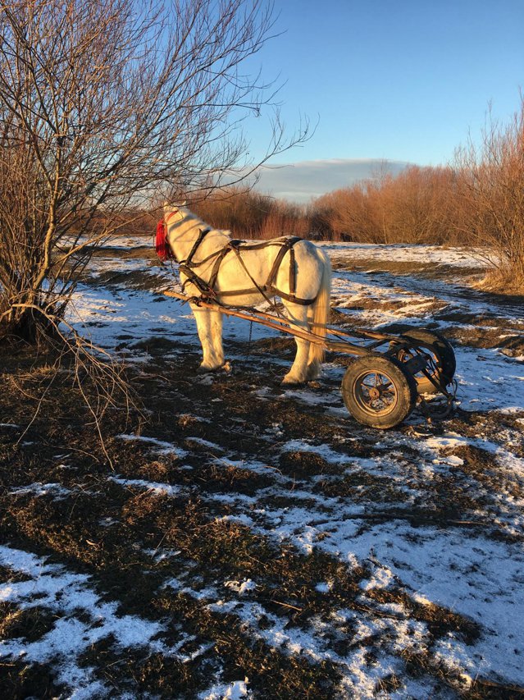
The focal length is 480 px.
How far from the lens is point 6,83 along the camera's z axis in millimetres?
4180

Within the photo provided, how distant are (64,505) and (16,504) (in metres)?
0.29

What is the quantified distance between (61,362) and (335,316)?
5489 millimetres

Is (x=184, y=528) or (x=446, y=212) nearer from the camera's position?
(x=184, y=528)

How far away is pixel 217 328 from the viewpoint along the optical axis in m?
6.02

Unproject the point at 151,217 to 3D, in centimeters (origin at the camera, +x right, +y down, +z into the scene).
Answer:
(-137, -164, 596)

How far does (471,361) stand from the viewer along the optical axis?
6578mm

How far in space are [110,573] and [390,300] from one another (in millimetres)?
9104

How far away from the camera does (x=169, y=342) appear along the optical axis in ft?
24.4

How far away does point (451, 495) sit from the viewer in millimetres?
3217

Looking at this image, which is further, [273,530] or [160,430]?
[160,430]

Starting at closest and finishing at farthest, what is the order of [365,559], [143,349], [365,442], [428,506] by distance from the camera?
[365,559] → [428,506] → [365,442] → [143,349]

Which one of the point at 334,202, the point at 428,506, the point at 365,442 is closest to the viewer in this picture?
the point at 428,506

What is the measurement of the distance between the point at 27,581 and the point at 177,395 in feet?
9.47

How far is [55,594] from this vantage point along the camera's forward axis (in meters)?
2.20

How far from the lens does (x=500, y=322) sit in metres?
8.64

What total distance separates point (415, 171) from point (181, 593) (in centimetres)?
3262

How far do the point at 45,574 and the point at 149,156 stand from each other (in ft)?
13.6

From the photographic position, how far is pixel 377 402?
4.90 metres

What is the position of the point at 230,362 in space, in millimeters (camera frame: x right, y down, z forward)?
(-430, 166, 6484)

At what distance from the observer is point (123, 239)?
957 inches

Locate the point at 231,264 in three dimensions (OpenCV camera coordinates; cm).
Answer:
(-35, -97, 550)

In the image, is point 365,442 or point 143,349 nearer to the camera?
point 365,442
